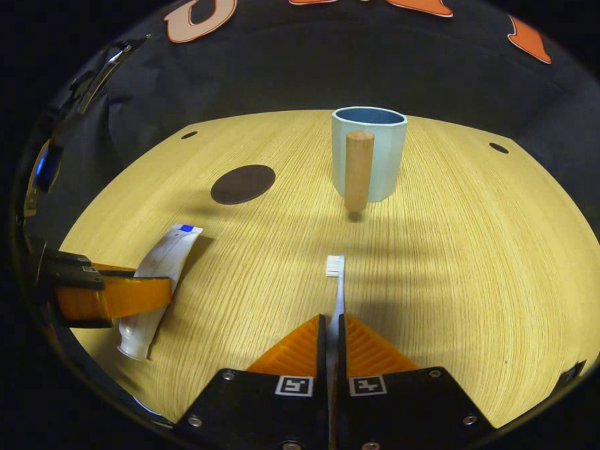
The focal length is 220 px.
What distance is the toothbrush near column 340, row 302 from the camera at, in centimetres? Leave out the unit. 14.2
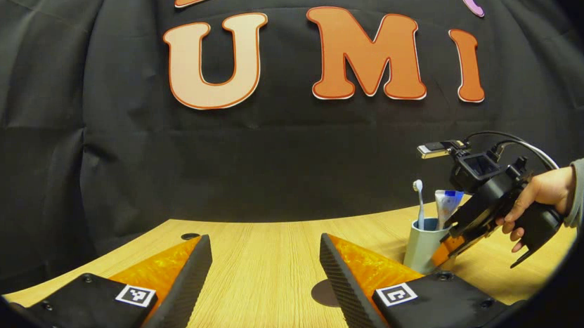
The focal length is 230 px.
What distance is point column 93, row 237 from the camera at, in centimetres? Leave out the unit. 44.7
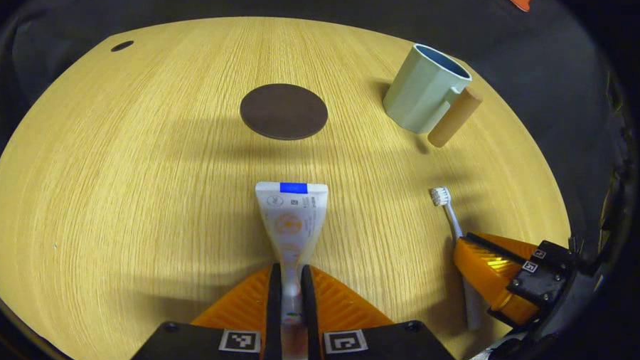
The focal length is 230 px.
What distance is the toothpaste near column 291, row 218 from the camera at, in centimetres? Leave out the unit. 14.1
